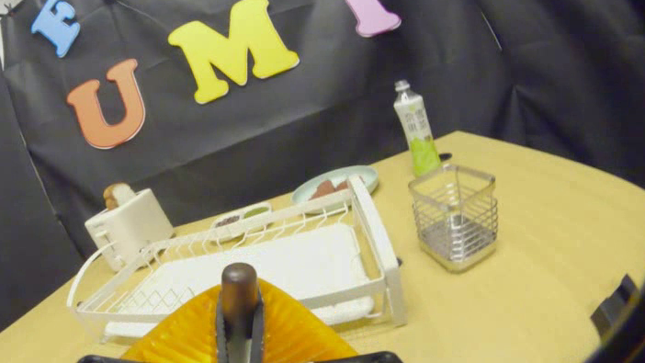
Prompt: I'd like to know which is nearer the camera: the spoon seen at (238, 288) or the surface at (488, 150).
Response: spoon seen at (238, 288)

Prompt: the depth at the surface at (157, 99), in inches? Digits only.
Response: 30.8

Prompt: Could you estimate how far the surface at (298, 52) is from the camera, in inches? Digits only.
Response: 32.1

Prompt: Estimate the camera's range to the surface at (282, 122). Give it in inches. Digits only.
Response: 33.5

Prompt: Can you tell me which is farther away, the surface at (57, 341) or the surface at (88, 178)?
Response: surface at (88, 178)

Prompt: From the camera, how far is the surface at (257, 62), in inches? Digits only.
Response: 31.8

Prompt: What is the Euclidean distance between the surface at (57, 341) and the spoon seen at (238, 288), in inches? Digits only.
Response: 19.7

